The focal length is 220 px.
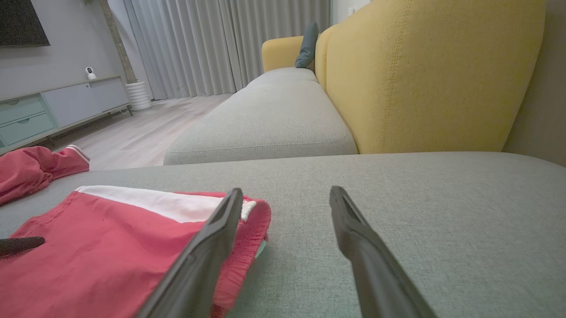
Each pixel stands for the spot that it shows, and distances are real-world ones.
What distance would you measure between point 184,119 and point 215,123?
193.3cm

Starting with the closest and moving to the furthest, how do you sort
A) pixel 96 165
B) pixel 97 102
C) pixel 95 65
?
pixel 96 165 → pixel 97 102 → pixel 95 65

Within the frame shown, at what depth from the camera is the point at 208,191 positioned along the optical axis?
0.310 metres

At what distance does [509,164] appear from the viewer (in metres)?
0.328

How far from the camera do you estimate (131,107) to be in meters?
2.995

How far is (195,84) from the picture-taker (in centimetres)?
363.8

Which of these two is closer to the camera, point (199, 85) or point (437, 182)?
point (437, 182)

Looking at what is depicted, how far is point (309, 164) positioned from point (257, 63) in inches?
141.04

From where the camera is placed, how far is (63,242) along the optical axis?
0.230 meters

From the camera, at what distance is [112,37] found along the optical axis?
279.0 cm

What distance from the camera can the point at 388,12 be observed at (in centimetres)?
42.9

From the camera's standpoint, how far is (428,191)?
26.7cm

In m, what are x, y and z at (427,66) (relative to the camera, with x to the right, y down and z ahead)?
(0.275, -0.209, 0.406)

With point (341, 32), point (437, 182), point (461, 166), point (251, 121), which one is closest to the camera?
point (437, 182)

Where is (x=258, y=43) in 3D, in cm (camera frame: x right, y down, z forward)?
(-38.0, -204.9, 330.4)

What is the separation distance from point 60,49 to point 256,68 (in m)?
2.382

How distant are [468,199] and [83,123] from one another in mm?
3413

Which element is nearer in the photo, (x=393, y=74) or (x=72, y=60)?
(x=393, y=74)

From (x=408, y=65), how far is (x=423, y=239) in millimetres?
363

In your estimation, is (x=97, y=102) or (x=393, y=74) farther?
(x=97, y=102)

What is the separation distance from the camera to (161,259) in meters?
0.197

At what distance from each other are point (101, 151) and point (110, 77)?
133.5cm

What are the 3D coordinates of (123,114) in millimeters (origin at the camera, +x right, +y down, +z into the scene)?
(-2222, -866, 2979)
